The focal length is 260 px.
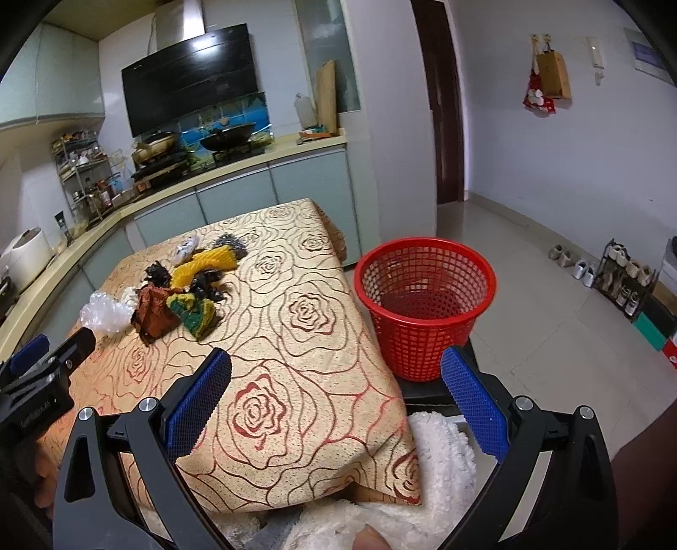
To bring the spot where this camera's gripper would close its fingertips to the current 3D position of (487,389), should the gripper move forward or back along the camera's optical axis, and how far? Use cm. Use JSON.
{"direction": "back", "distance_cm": 5.7}

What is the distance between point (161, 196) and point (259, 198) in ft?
1.62

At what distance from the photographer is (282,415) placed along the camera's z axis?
209 millimetres

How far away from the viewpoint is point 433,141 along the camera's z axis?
3.270 feet

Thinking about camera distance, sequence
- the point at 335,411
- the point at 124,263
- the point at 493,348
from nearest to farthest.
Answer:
1. the point at 335,411
2. the point at 124,263
3. the point at 493,348

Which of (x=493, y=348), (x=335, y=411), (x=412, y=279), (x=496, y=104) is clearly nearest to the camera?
(x=335, y=411)

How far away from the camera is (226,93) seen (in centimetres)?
117.2

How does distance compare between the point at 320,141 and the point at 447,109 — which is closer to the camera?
the point at 320,141

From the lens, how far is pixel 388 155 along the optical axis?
0.98 meters

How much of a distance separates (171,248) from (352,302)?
0.56m

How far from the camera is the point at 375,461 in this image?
0.19 meters

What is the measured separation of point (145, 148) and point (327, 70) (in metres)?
1.00

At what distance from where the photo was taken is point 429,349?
12.54 inches

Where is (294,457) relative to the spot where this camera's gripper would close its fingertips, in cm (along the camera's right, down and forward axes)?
(-3.6, 11.2, 4.7)

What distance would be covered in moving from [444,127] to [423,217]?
1313 mm

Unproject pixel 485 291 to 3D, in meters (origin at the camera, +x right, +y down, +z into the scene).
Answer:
(0.210, 0.019, 0.326)

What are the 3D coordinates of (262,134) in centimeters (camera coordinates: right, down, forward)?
(-48.1, -92.6, 145.7)

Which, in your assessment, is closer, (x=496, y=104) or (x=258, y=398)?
(x=258, y=398)

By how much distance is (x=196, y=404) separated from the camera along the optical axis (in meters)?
0.07

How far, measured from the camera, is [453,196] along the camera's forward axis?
2.25 m

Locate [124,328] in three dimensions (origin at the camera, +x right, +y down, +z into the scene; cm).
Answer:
(-36.3, 8.6, 33.0)

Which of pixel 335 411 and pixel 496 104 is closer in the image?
pixel 335 411

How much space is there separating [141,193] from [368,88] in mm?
1386

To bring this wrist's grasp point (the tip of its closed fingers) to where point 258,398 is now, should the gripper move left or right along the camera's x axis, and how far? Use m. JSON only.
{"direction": "left", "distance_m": 0.077}

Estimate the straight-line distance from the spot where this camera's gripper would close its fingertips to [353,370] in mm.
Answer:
126

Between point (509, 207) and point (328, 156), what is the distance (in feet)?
5.45

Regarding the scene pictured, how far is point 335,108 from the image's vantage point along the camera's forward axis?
3.466 ft
